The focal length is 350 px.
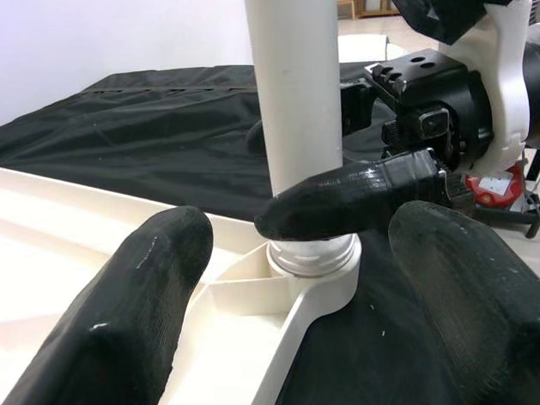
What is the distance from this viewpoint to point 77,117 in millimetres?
512

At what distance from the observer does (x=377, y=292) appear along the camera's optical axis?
214 millimetres

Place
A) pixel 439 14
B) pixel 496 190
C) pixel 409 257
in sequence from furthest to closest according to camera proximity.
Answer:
pixel 496 190 > pixel 439 14 > pixel 409 257

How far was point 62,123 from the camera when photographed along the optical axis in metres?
0.513

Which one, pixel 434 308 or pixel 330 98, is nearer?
pixel 434 308

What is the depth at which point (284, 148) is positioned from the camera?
0.160 metres

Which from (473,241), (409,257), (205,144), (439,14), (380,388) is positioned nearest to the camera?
(473,241)

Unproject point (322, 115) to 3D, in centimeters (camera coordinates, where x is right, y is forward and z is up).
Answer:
(2.3, 15.1, 3.8)

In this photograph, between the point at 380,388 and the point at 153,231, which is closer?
the point at 153,231

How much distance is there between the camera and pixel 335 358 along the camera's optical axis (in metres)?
0.183

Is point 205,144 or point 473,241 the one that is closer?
point 473,241

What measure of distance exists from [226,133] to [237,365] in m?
0.287

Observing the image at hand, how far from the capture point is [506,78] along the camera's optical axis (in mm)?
135

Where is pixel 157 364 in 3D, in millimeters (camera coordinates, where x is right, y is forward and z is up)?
(-21, 65, -30)

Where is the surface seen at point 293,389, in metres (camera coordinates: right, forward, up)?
(0.011, 0.173, -0.093)

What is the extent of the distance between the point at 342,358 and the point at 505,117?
137 mm

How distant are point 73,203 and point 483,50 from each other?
329 mm

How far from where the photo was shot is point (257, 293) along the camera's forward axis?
203mm

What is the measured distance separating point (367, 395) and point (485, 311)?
0.129m

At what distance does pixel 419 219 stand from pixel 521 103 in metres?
0.092

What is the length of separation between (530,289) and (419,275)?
0.028 metres

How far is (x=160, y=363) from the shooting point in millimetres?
67

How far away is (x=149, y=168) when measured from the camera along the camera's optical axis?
37.3cm
